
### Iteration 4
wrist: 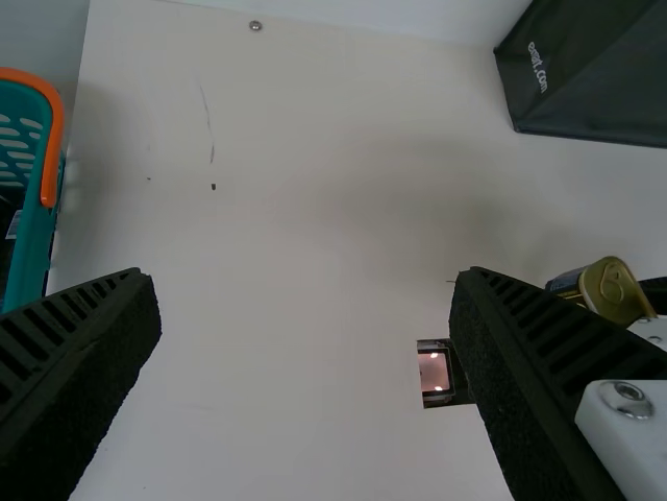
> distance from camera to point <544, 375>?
74 mm
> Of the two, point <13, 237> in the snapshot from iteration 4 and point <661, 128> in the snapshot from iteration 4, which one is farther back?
point <661, 128> in the snapshot from iteration 4

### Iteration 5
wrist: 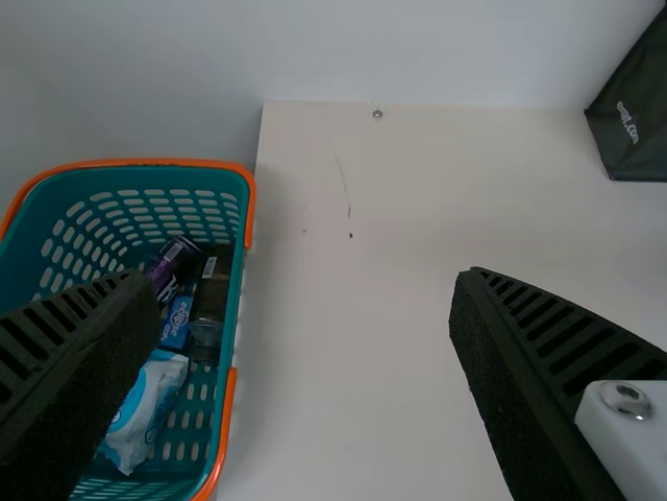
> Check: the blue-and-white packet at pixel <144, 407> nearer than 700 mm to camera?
yes
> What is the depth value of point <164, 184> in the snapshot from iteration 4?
375 mm
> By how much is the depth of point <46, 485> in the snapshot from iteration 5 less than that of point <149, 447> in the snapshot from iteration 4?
235 mm
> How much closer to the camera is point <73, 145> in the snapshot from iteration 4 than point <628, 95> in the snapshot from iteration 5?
146 mm
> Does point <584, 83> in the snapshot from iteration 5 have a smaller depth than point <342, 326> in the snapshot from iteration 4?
no
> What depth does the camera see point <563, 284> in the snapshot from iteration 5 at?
479 mm
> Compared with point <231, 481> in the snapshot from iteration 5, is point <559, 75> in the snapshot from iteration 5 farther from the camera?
yes
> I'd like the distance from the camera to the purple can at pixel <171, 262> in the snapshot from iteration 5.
578 mm
